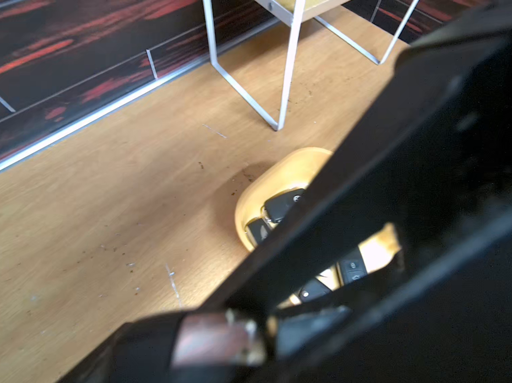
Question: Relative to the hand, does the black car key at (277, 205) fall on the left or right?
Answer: right

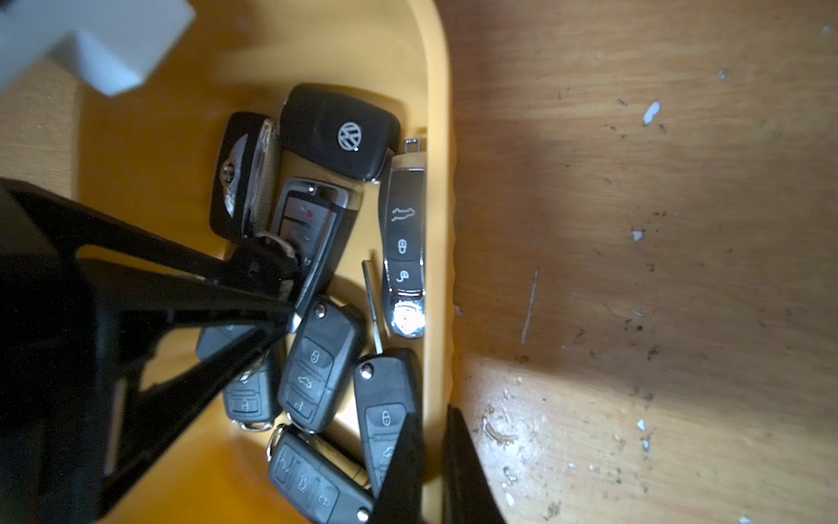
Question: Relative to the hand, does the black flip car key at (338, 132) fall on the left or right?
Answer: left

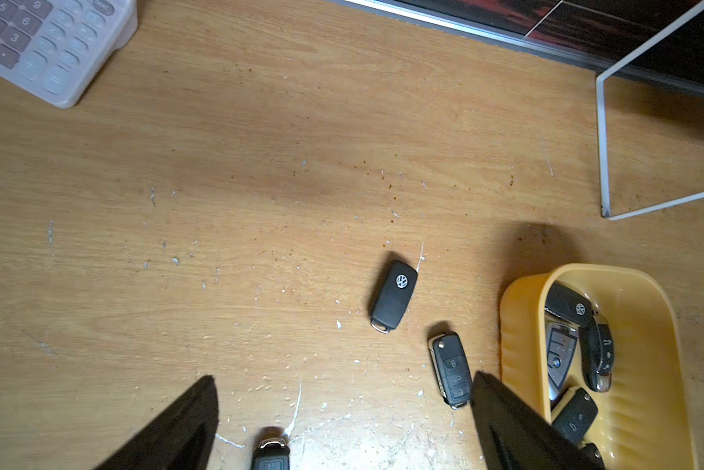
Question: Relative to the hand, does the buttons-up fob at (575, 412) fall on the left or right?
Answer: right

